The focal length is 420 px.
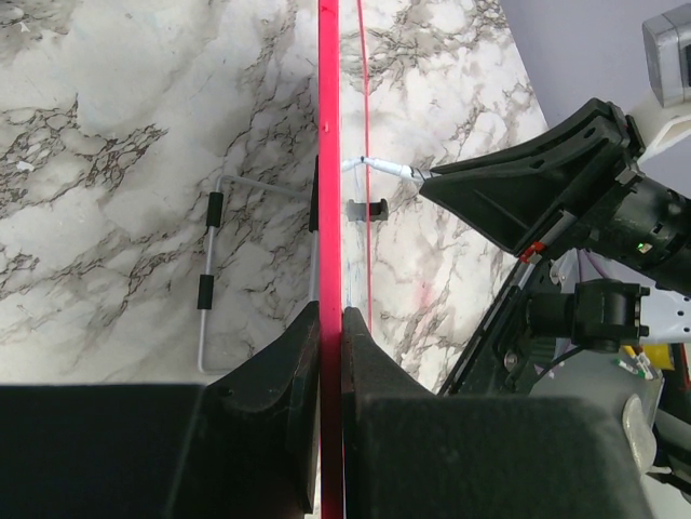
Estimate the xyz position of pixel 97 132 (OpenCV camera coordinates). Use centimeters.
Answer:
(-16.7, -8.8, 28.0)

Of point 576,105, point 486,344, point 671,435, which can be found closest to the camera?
point 486,344

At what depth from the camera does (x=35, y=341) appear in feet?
0.829

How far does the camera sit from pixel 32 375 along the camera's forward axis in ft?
0.825

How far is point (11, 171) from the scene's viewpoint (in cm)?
25.0

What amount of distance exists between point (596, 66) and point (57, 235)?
721 mm

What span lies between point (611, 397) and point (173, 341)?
2.657ft

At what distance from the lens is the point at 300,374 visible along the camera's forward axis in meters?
0.086

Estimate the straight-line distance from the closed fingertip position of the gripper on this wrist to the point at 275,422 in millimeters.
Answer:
106

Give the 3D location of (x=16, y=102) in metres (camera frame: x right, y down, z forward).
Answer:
(-0.201, -0.098, 0.253)

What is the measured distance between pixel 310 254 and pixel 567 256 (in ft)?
1.679

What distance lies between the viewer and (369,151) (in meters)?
0.438

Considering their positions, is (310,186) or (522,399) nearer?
(522,399)

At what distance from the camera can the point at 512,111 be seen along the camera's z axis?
0.626m

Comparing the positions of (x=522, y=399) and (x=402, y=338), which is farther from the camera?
(x=402, y=338)

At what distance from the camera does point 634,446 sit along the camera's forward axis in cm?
80.3

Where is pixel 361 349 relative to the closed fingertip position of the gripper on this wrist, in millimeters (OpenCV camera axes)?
(9, 1, -49)

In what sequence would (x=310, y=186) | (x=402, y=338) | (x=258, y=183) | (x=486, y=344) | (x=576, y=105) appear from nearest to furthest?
(x=258, y=183) < (x=310, y=186) < (x=402, y=338) < (x=486, y=344) < (x=576, y=105)

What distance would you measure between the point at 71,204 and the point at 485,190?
273mm

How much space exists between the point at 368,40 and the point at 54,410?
0.483m

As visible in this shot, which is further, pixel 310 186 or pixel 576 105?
pixel 576 105

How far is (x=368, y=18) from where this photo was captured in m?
0.447

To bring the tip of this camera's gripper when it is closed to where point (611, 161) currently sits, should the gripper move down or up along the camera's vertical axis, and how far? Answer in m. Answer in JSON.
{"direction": "up", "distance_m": 0.078}

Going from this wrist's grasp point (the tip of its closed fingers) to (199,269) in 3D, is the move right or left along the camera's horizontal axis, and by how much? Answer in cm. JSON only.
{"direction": "left", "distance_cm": 10.6}

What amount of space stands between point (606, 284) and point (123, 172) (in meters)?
0.522

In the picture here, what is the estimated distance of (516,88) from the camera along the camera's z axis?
0.637m

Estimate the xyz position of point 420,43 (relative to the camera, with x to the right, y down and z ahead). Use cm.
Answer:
(8.6, -26.2, 49.9)
